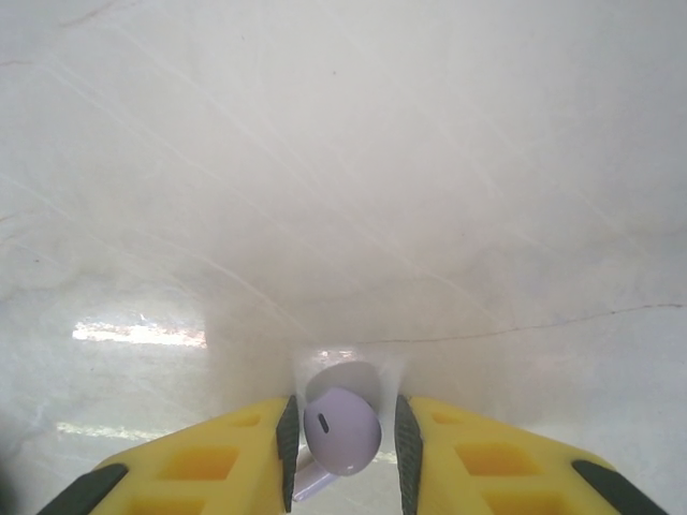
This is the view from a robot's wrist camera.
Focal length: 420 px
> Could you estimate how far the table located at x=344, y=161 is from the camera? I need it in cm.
7.1
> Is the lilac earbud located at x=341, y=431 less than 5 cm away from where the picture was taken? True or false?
False.
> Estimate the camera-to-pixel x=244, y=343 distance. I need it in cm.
8.5
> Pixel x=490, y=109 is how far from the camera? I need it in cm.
6.7
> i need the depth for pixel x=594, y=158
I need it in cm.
7.0
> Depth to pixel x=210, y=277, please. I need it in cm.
7.9
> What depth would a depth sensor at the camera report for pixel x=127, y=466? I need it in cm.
6.2
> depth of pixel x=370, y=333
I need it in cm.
8.4
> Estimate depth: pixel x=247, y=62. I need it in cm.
6.5
